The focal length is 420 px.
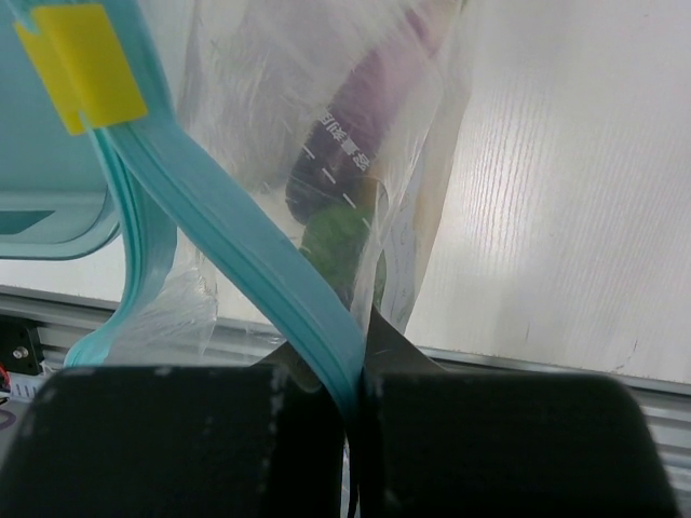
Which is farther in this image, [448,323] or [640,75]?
[448,323]

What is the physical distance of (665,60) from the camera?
11.75 inches

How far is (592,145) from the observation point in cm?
32.2

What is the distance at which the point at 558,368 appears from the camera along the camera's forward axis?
388 mm

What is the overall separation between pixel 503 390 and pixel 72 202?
18.14 inches

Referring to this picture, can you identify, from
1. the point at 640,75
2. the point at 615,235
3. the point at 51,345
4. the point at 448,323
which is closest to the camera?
the point at 640,75

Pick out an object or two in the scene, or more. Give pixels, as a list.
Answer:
- zipper (200,215)

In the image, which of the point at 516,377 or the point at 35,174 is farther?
the point at 35,174

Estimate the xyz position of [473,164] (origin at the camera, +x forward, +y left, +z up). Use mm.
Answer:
(340, -94, 70)

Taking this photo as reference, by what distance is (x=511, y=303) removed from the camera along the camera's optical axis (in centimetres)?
37.4

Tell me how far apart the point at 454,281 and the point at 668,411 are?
9.18 inches

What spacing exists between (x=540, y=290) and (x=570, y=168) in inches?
4.10

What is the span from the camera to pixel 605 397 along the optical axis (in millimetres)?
35

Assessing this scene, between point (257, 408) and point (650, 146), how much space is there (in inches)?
14.73

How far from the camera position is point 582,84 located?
0.310 metres

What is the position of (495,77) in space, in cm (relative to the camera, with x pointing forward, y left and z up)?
(31.7, -10.4, 13.0)

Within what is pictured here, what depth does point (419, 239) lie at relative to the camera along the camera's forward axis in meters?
0.360

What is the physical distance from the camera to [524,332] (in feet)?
1.251
